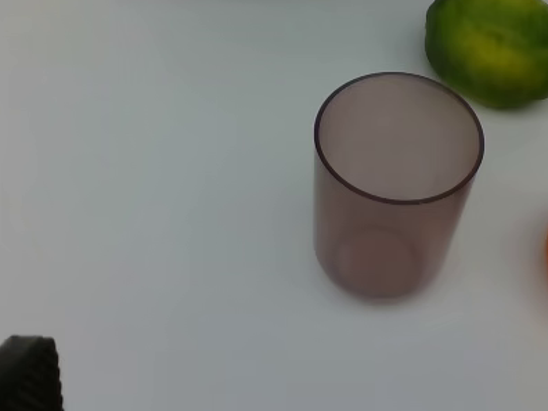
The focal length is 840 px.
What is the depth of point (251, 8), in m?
0.508
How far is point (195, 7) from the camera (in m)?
0.507
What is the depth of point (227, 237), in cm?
40.9
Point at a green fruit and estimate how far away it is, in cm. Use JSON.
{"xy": [497, 43], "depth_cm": 43.3}
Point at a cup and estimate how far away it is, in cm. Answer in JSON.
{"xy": [399, 137], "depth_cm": 36.0}
